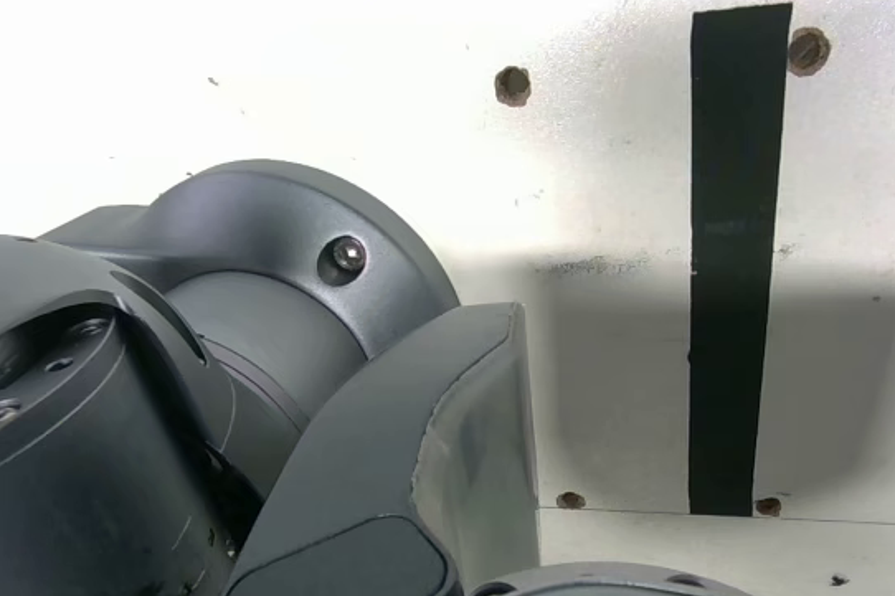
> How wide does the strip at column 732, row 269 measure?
Maybe 2.0cm.
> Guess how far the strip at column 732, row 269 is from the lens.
16.6cm from the camera.
